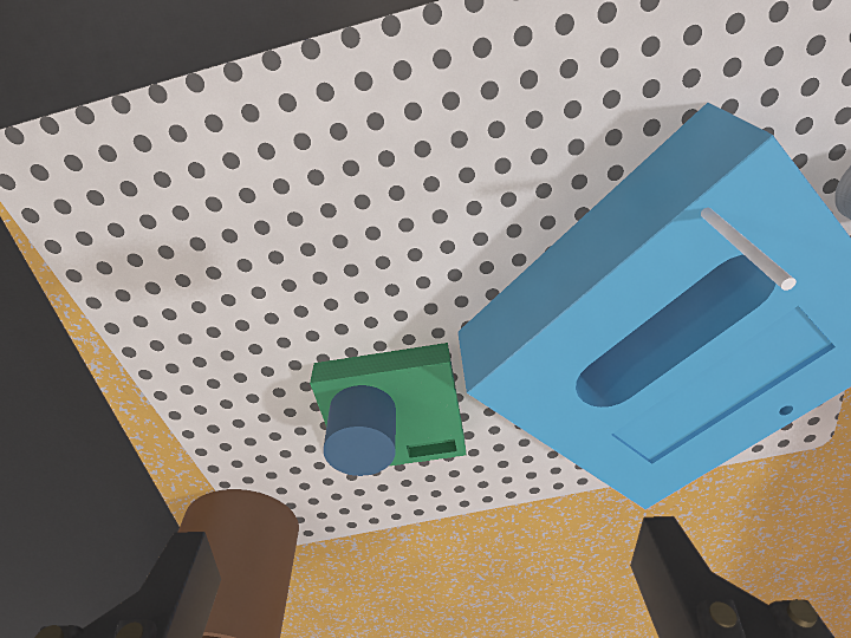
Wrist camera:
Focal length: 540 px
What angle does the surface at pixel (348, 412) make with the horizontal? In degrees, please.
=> 90
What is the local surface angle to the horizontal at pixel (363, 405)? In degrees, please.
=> 90
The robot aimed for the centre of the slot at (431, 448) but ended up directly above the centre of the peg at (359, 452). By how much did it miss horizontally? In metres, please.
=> 0.054
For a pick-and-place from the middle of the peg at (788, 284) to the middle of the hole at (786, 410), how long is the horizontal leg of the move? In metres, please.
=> 0.137
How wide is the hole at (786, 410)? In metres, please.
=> 0.007
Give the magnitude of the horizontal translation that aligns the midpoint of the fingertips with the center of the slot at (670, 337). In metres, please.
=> 0.126
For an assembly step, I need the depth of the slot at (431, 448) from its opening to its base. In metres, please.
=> 0.009
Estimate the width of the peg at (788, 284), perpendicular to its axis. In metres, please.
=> 0.005
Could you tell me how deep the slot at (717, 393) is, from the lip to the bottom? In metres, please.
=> 0.003
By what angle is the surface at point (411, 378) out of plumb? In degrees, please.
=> 90
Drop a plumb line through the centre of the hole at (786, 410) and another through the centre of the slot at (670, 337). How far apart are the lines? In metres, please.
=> 0.091
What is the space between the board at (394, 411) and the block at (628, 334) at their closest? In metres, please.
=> 0.009
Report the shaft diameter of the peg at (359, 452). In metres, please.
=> 0.039
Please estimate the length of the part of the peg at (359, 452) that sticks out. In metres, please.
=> 0.033
